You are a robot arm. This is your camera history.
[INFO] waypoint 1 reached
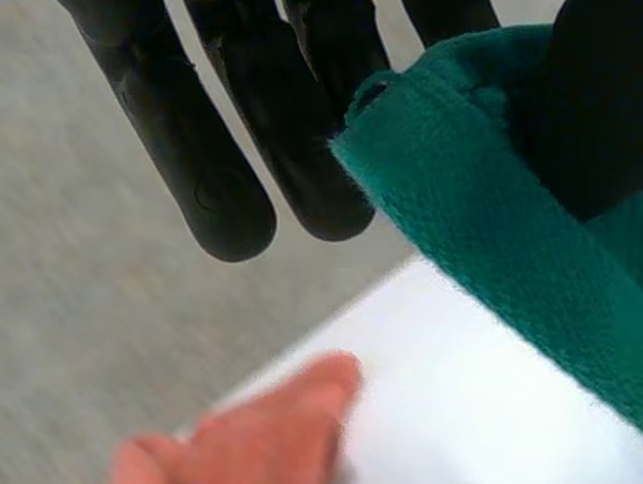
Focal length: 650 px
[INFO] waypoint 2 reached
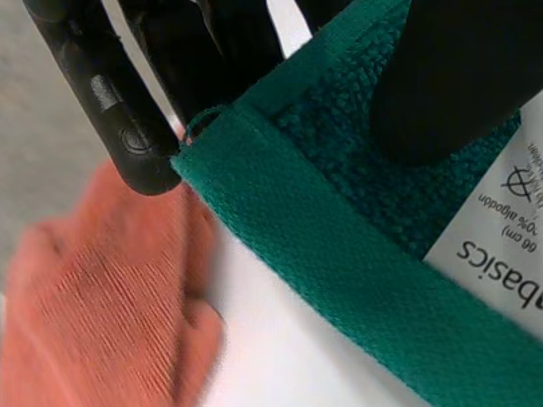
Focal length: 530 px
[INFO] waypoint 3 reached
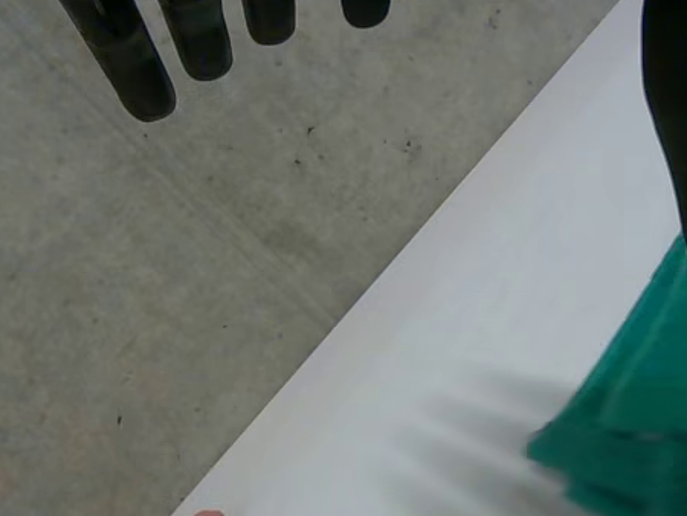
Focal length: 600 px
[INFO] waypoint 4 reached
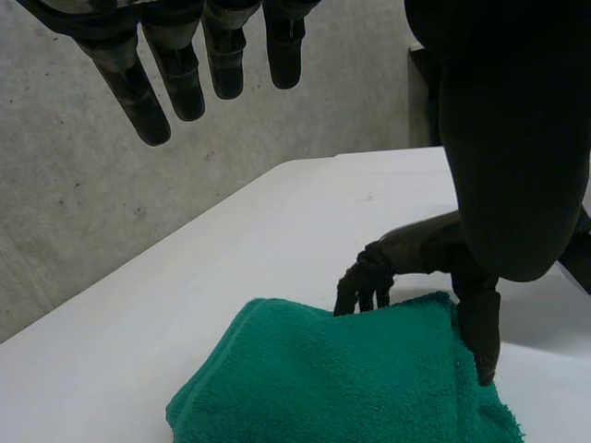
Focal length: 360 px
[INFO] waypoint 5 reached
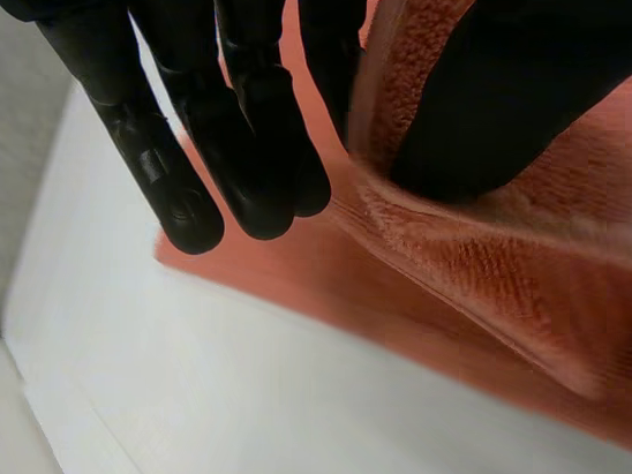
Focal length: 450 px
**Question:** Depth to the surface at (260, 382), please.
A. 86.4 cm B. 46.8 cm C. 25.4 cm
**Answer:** C. 25.4 cm

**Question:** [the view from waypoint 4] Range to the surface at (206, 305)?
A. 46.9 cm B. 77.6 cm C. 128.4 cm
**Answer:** A. 46.9 cm

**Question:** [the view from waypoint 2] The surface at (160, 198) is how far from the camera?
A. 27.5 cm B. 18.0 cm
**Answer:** A. 27.5 cm

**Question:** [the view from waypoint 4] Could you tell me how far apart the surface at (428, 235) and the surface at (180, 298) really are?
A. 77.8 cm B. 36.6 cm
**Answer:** B. 36.6 cm

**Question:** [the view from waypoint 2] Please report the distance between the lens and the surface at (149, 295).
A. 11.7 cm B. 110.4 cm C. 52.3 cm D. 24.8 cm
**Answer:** D. 24.8 cm

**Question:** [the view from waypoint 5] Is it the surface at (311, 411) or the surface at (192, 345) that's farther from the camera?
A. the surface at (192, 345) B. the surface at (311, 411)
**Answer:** A. the surface at (192, 345)

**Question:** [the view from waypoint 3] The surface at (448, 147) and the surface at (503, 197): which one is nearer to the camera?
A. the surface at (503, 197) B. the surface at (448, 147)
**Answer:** A. the surface at (503, 197)

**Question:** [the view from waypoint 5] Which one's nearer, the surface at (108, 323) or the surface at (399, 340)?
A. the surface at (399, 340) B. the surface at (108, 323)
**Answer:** A. the surface at (399, 340)

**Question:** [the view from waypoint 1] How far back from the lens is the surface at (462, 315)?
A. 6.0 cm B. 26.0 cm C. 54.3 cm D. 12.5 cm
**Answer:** C. 54.3 cm

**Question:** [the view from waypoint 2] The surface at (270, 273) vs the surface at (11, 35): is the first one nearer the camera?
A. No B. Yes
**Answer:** B. Yes

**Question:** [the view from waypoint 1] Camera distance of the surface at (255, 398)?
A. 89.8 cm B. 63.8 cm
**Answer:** B. 63.8 cm

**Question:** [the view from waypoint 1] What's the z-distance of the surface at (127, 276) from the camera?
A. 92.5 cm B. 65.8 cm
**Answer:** B. 65.8 cm

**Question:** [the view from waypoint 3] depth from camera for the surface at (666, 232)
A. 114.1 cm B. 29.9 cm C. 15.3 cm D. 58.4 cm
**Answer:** B. 29.9 cm

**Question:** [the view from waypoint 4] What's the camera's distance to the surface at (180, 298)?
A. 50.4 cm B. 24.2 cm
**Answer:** A. 50.4 cm

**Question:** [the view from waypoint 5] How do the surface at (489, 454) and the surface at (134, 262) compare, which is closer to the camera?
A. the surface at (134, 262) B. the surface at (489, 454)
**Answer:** B. the surface at (489, 454)

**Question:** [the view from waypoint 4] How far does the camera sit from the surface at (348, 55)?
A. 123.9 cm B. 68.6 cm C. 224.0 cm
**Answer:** A. 123.9 cm

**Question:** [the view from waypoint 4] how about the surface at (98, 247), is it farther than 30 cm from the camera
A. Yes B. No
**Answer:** A. Yes

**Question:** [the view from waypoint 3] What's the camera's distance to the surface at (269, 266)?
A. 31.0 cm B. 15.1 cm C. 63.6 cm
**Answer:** C. 63.6 cm

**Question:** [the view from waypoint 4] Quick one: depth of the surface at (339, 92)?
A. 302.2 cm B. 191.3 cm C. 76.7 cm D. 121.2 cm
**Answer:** D. 121.2 cm

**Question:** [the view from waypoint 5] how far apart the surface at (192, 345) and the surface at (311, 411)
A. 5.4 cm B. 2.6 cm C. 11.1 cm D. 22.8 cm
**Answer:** C. 11.1 cm

